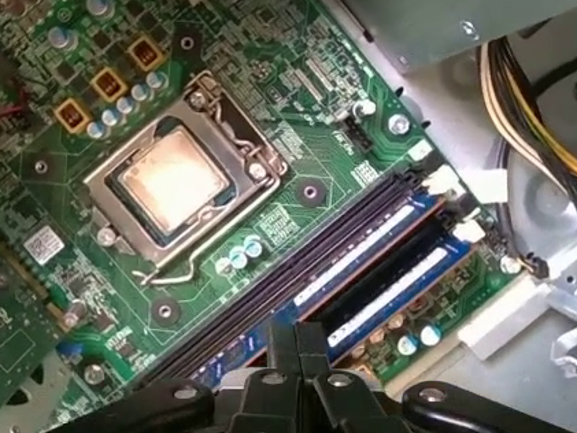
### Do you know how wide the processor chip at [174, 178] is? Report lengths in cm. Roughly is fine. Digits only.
3

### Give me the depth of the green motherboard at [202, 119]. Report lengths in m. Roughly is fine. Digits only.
0.21

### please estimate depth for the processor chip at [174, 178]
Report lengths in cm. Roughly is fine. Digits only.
21

